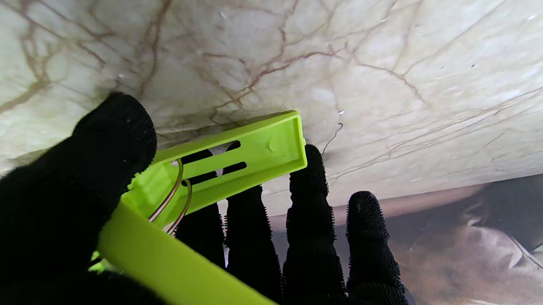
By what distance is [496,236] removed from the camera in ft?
1.117

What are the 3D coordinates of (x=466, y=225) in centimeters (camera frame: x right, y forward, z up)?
(31.3, 35.6, -10.1)

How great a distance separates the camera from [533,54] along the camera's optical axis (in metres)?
0.089

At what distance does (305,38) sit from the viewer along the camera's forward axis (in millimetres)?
70

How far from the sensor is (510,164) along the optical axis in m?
0.262

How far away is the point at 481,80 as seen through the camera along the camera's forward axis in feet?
0.333

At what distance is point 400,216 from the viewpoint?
384mm

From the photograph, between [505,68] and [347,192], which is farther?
[347,192]

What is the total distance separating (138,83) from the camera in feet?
0.259

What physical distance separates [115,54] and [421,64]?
0.105 m

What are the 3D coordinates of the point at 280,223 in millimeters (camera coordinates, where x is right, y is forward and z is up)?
(26, 415, -113)

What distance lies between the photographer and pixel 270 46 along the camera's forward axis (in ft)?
0.234

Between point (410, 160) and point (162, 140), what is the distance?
199 mm

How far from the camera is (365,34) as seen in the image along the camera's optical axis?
7.1cm

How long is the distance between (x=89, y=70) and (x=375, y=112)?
11.9 centimetres

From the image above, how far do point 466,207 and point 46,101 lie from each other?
0.500m

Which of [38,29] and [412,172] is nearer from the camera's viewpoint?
[38,29]

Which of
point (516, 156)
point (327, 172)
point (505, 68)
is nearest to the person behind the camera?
point (505, 68)

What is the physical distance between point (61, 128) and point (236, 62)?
0.082 meters

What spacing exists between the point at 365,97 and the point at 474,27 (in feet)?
0.132

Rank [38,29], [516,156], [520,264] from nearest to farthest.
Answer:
[38,29], [516,156], [520,264]

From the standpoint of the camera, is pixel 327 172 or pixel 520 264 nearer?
pixel 327 172

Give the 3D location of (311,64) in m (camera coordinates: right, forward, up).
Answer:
(0.016, 0.080, 0.033)
